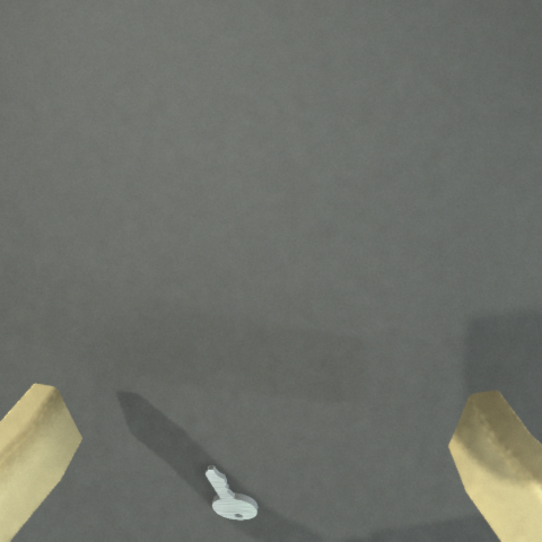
Side of the key with respect to the end effector: left or right?
(A) right (B) left
(B)
Side of the spot at column 150, row 433 with respect to the end effector: left or right?
(A) left (B) right
(A)
Determine whether the spot at column 271, row 538 is within 260 mm of the end-effector fingertips.
(A) Yes (B) No
(A)
9 mm forward along the gripper axis — would that still leave it short of the spot at column 150, row 433?
(A) No (B) Yes
(B)
